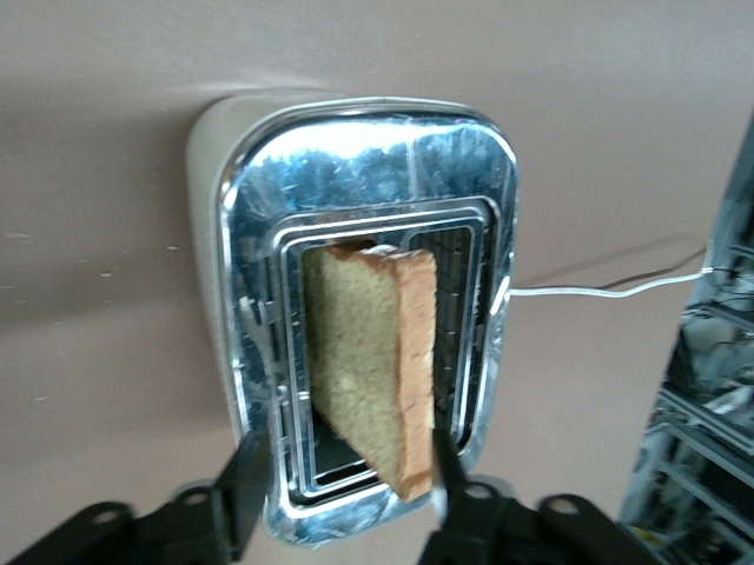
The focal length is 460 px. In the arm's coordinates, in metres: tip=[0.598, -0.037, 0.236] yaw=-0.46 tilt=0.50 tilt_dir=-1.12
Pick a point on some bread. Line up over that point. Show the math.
Bread: at (368, 297)
Spot straight below the gripper: (304, 364)
Offset right in the image ≈ 0.021 m
Offset up in the image ≈ 0.043 m
Image right, in the arm's axes = (cos(yaw), sin(yaw)) = (cos(-0.46), sin(-0.46)) = (0.896, -0.444)
Image up, in the arm's axes = (-sin(yaw), cos(yaw)) = (0.444, 0.896)
Move = offset right * image right + offset up * image up = 0.021 * (0.896, -0.444) + 0.043 * (0.444, 0.896) = (0.038, 0.029) m
Target = tip + move = (0.598, -0.037) + (0.038, 0.029) = (0.636, -0.008) m
Length of the move = sqrt(0.038^2 + 0.029^2) = 0.048 m
Already lined up (within 0.02 m)? 0.048 >= 0.02, so no
